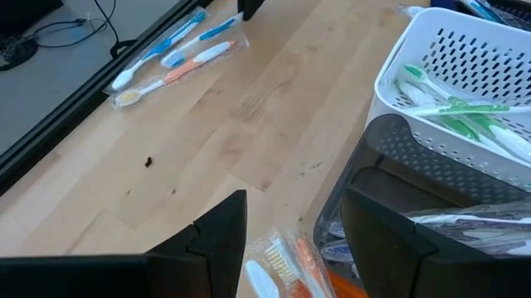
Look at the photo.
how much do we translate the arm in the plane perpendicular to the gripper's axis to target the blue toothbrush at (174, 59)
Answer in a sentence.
To line the gripper up with the blue toothbrush at (174, 59), it should move 14.1 cm to the left and 4.9 cm up.
